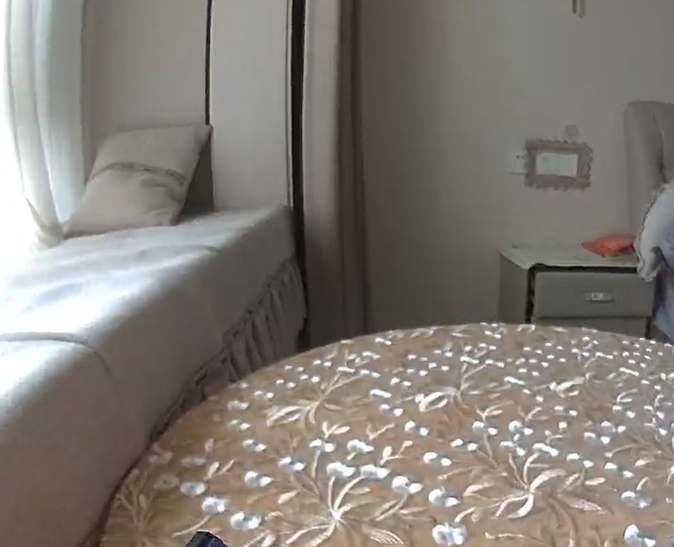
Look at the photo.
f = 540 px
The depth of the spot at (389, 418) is 50.7 centimetres.
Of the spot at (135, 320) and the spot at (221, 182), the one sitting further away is the spot at (221, 182).
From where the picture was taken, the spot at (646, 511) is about 32.2 centimetres away.
